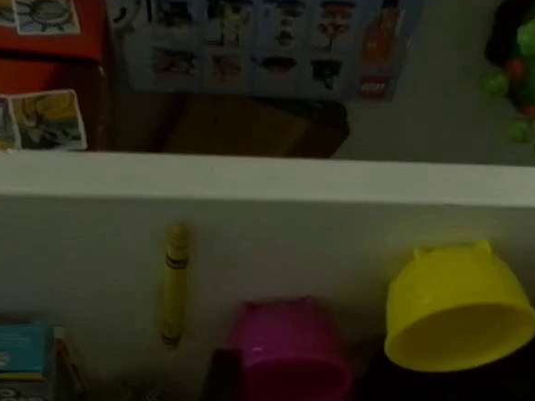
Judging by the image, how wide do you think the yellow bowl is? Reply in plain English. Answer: The yellow bowl has a width of 5.3 centimeters.
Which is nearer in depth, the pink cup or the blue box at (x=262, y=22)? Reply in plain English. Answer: Of the pink cup and the blue box at (x=262, y=22), the lower depth value goes to the pink cup.
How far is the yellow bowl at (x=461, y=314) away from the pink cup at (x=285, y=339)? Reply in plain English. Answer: Taking depth into account, the yellow bowl at (x=461, y=314) and the pink cup at (x=285, y=339) are 7.3 centimeters apart.
